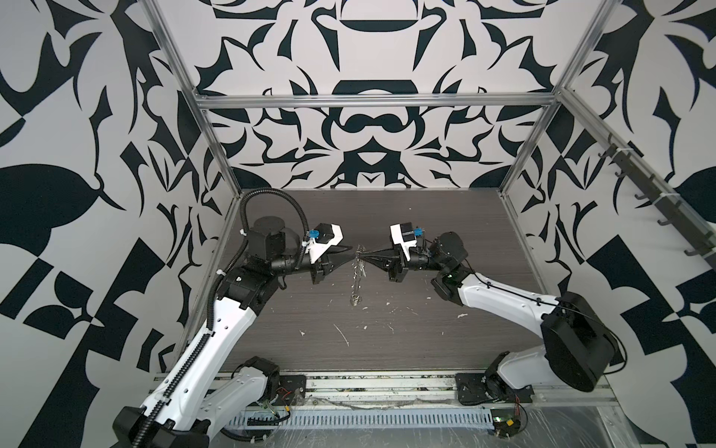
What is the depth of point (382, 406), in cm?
73.5
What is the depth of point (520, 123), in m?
1.030
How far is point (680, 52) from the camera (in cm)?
59.4
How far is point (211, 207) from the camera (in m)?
1.089
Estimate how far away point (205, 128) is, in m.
1.007
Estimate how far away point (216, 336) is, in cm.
44.2
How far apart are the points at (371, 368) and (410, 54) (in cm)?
92.4
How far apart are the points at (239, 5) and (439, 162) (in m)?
0.850
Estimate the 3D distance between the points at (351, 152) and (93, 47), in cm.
75.7
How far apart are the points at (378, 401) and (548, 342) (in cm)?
47.8
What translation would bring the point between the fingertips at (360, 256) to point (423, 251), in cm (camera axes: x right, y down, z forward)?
14.3, -1.2, -1.4
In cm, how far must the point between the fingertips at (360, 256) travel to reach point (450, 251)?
19.8
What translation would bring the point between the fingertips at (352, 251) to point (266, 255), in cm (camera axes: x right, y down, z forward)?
-15.4, -0.9, -12.8
